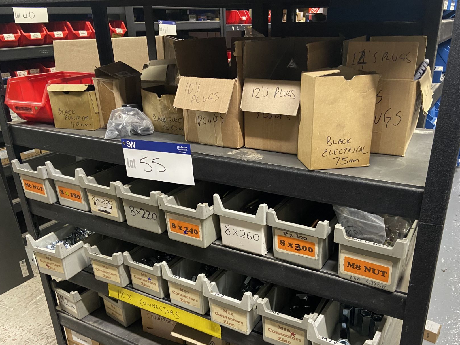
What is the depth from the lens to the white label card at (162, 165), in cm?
108.8
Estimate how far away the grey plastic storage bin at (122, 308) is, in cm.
154.7
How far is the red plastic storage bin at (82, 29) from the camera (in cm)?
288.1
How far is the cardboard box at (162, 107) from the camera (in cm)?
118.8
